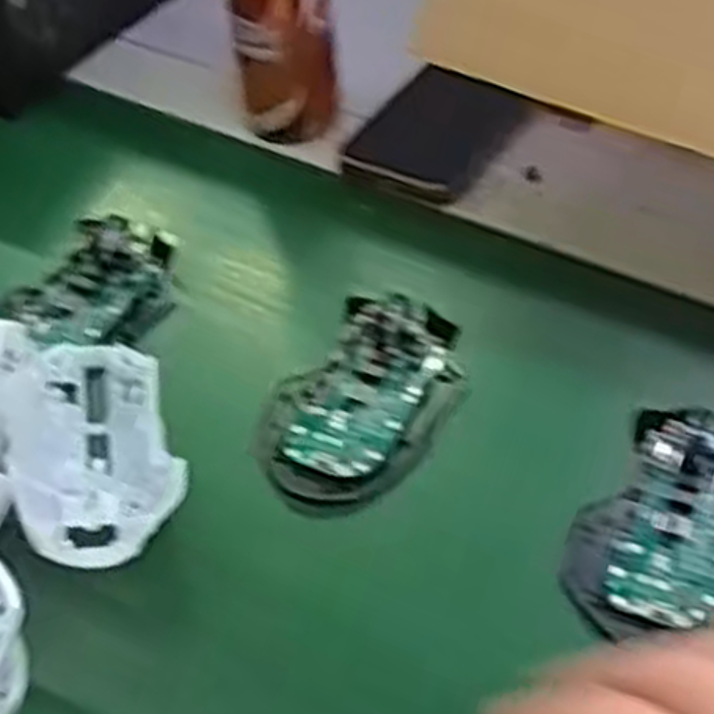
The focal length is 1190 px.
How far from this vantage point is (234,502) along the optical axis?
74.1 cm

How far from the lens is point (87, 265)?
0.598 metres

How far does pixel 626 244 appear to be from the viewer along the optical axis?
620mm

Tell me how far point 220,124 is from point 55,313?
229 millimetres

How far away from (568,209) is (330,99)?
0.150 metres

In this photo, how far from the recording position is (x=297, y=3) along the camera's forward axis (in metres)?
0.621

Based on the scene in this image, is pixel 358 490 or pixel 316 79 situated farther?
pixel 316 79

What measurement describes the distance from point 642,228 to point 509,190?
73 millimetres

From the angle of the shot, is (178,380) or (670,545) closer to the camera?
(670,545)

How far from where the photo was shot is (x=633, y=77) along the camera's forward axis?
46.5 cm

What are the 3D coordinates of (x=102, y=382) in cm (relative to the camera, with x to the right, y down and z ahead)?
(-11.4, 1.2, 53.5)

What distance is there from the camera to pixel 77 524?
48.3 cm

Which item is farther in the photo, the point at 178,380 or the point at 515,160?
the point at 178,380

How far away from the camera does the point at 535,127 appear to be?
2.193 feet

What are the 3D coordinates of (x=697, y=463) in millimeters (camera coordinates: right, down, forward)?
(140, 44, 484)

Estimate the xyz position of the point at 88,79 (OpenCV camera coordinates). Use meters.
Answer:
(-0.164, -0.169, 0.741)

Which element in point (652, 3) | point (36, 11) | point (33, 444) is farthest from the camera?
point (36, 11)

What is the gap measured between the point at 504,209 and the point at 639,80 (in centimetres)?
17.0

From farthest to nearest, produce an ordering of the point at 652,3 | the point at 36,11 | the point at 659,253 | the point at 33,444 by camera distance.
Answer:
the point at 36,11 > the point at 659,253 > the point at 33,444 > the point at 652,3

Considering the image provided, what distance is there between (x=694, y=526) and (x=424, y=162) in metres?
0.335

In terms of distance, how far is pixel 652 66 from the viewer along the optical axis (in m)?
0.464

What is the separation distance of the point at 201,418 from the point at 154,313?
0.542 ft

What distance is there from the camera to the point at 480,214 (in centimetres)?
62.7
